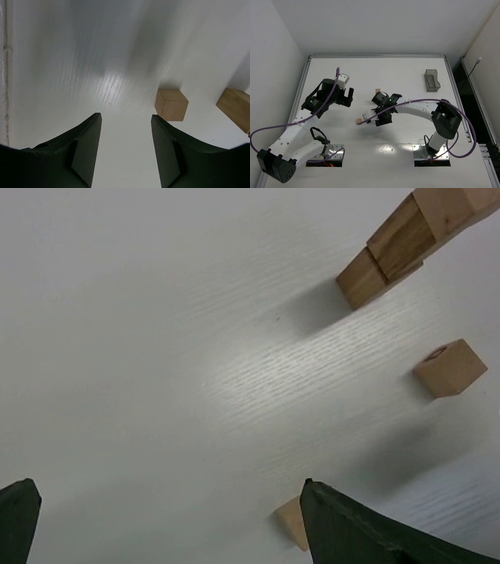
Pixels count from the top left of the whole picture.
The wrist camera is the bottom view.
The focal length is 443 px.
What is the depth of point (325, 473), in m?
0.342
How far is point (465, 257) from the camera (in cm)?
34.6
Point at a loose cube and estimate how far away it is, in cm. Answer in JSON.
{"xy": [449, 368], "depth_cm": 31.6}
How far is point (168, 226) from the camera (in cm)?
34.5
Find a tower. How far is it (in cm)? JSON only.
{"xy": [420, 226], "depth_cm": 23.3}
